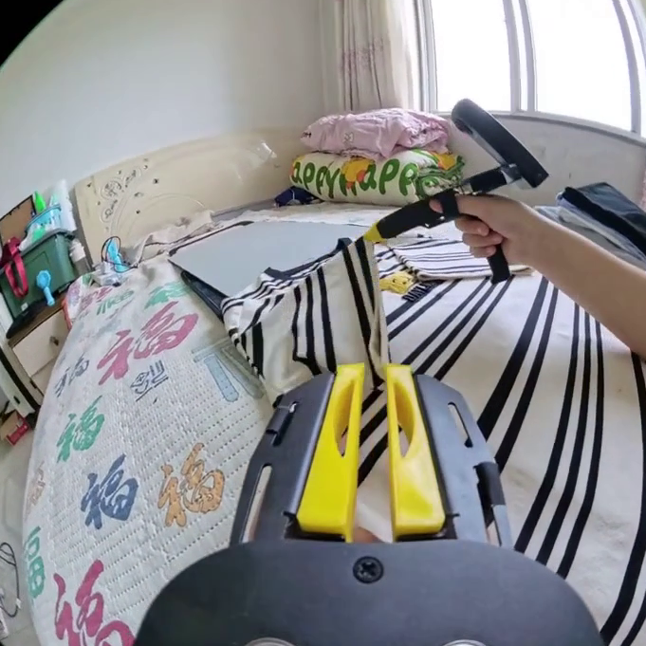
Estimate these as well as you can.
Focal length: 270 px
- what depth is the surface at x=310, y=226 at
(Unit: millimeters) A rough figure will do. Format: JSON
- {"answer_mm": 1025}
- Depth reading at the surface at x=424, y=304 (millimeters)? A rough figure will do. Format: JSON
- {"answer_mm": 377}
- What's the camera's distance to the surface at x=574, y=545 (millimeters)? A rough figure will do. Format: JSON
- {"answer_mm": 81}
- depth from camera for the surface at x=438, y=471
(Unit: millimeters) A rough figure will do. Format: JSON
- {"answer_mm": 63}
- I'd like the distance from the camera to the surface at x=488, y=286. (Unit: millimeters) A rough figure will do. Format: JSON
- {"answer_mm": 399}
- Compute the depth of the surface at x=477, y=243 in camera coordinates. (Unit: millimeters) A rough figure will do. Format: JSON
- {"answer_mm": 257}
